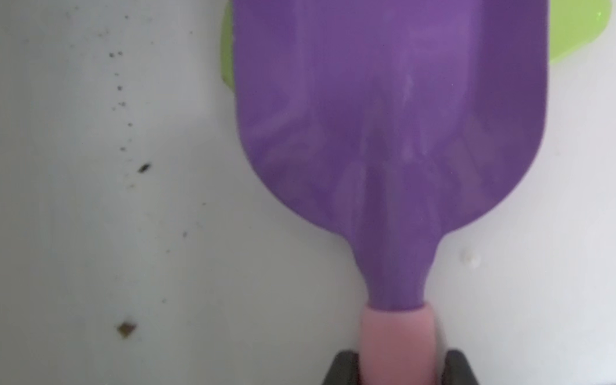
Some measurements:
**Question:** What's the distance to the surface at (x=151, y=95) from the camera position, in cm? Number only.
**Answer:** 10.8

**Question:** Estimate the camera's range to the purple shovel @ (x=386, y=31). (in cm) Number only.
**Answer:** 8.3

**Question:** Work out how much farther the surface at (x=81, y=302) lies from the camera than the surface at (x=572, y=67) does. (in cm) Number only.
**Answer:** 2.4

**Question:** Tell me the distance from the viewpoint to the surface at (x=364, y=374). (in cm) Number only.
**Answer:** 8.6

**Question:** The surface at (x=364, y=374) is how far from the purple shovel @ (x=386, y=31), in cm? Number only.
**Answer:** 7.0

**Question:** Would you say the surface at (x=504, y=143) is behind the surface at (x=78, y=113), depth-wise, from the camera's view?
**Answer:** no

**Question:** Length of the straight line joining the surface at (x=81, y=302) and the surface at (x=64, y=244), in cm? Number only.
**Answer:** 1.4

